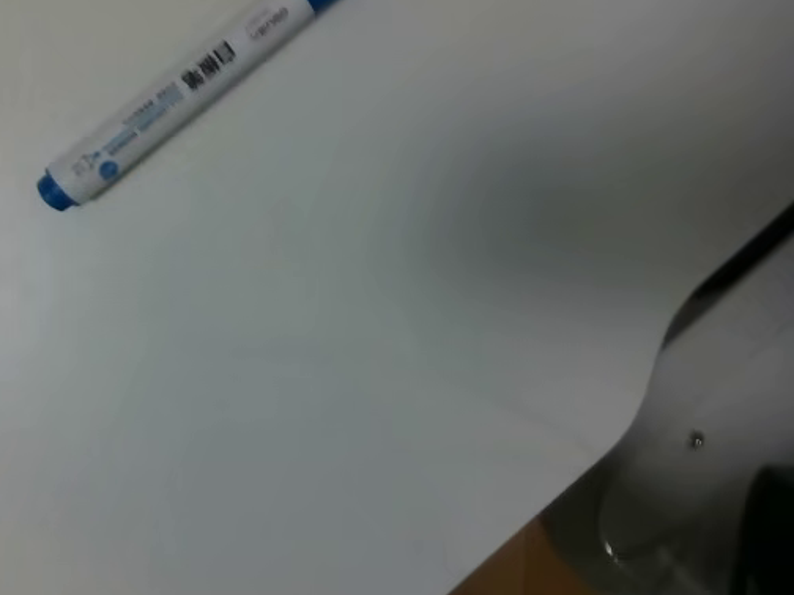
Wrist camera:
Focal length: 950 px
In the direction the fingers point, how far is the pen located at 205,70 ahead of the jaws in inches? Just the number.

8

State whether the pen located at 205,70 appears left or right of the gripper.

left

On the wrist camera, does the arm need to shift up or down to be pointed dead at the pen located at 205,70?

up

